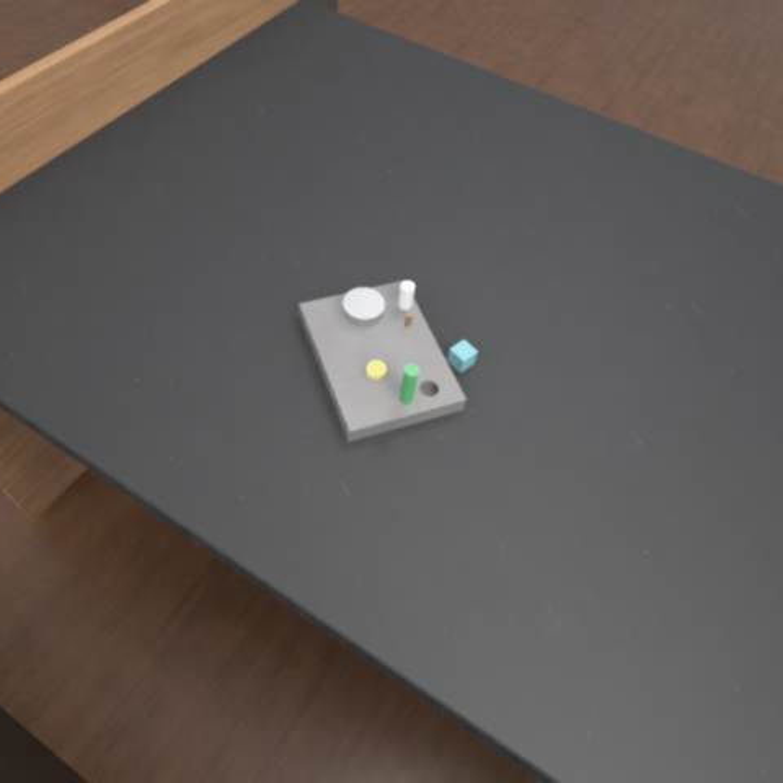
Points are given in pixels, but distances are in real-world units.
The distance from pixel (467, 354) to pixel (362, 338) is 111 millimetres.
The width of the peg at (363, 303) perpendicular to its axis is 45 millimetres.
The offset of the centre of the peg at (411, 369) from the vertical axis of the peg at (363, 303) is 121 millimetres.
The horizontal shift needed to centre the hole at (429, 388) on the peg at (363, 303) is 120 millimetres.
